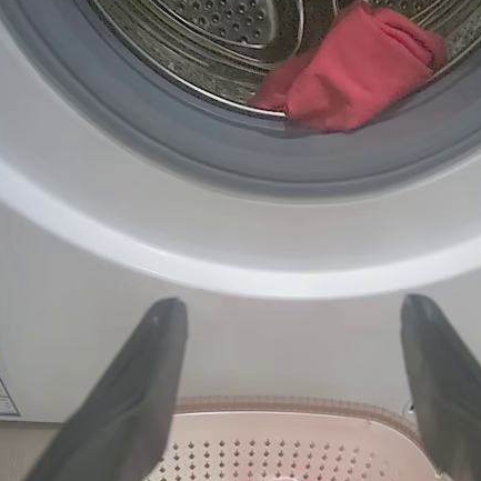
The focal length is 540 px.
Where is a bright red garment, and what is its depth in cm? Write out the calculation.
Pixel: (337, 82)
Edge pixels: (295, 122), (412, 22)
Span in the image = √((412 − 295)² + (122 − 22)²) = 154 px
Physical span ≈ 10.1 cm
Distance = focal length × physical span ÷ span in the image = 540 × 10.1 ÷ 154 = 35.4 cm
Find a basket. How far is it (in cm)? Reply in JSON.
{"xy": [351, 452], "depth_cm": 46.9}
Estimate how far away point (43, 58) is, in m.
0.300
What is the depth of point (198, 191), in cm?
36.6
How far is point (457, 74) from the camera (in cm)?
33.4
